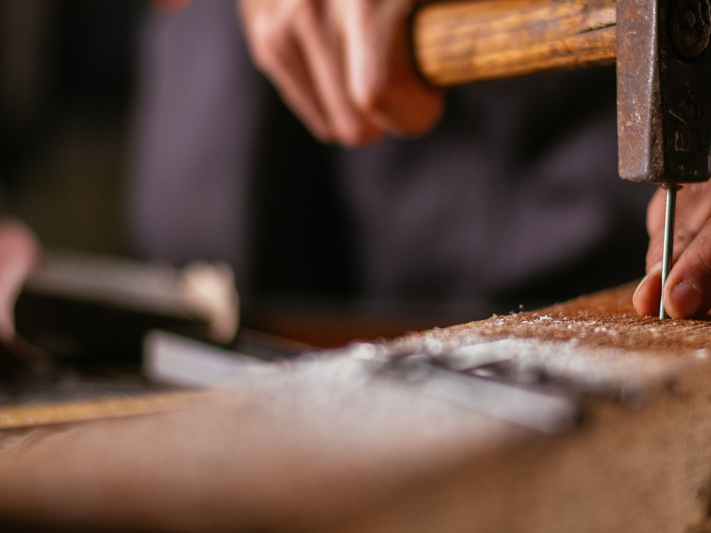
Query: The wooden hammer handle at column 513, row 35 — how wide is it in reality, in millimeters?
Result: ~25 mm
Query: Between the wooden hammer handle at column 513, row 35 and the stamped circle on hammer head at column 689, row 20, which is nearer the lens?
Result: The stamped circle on hammer head
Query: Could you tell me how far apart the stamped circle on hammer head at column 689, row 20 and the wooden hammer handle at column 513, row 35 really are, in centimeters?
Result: ~9.4 cm
